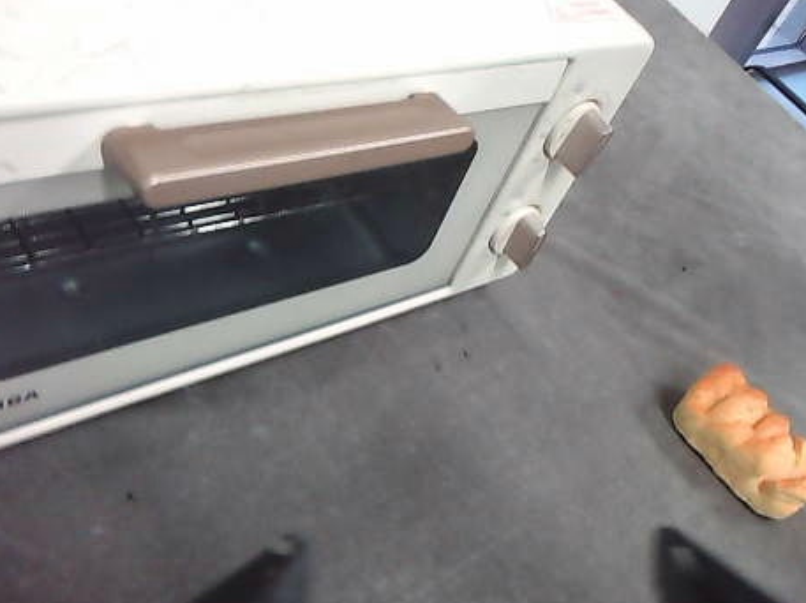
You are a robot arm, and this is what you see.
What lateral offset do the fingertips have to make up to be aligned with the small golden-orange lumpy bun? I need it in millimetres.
right: 169mm

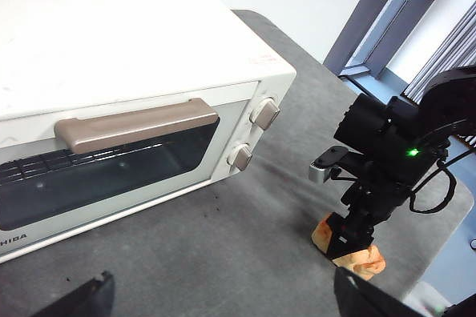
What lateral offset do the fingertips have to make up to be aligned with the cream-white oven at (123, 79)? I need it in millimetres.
left: 82mm

